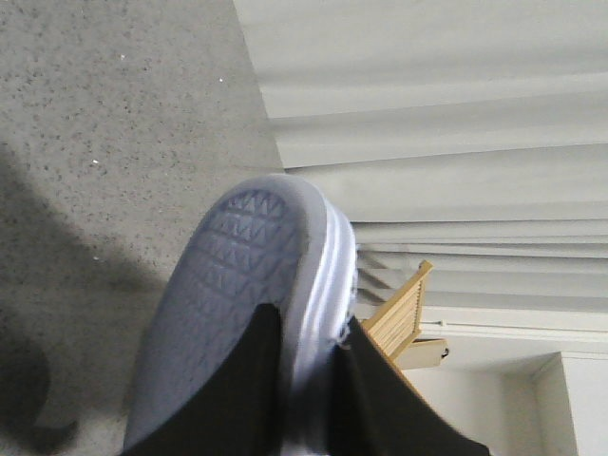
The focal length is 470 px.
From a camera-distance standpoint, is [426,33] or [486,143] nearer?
[426,33]

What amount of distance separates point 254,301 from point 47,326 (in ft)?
0.570

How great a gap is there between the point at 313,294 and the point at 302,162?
722 mm

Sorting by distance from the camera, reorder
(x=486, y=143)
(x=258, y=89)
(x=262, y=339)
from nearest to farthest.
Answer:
(x=262, y=339), (x=258, y=89), (x=486, y=143)

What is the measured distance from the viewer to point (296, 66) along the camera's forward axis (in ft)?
2.134

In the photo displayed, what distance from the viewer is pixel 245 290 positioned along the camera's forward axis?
151 mm

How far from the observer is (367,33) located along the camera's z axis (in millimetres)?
604

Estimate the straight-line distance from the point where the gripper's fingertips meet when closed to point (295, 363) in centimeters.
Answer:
2.5

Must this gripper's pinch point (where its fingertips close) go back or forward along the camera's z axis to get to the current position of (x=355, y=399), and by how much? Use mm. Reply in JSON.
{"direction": "back", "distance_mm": 40}

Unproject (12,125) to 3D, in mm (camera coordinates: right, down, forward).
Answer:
(-144, -41, 234)

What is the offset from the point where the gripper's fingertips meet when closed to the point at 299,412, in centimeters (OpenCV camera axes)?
(-0.1, 0.6, -2.7)

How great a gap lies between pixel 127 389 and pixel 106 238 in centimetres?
11.4

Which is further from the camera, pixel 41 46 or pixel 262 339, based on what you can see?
pixel 41 46

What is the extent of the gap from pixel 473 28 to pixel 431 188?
1.089 ft

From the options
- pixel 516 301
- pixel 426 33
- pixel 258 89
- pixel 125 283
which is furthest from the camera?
pixel 516 301

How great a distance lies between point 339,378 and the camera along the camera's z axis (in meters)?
0.090

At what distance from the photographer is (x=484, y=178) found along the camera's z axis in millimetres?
819

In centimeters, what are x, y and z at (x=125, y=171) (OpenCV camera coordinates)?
(-12.7, -2.7, 33.3)

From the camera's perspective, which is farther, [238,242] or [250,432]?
[238,242]

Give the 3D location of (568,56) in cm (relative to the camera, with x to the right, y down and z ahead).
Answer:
(33.0, -19.1, 59.1)

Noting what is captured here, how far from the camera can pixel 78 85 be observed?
28.2 centimetres

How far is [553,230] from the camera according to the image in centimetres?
92.7

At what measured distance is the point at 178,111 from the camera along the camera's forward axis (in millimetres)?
412

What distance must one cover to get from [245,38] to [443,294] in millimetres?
903

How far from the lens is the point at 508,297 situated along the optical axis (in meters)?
1.217

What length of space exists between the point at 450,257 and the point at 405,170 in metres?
0.355

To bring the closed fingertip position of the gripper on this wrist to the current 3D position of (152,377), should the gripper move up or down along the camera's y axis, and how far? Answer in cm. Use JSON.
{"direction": "down", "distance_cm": 4.2}
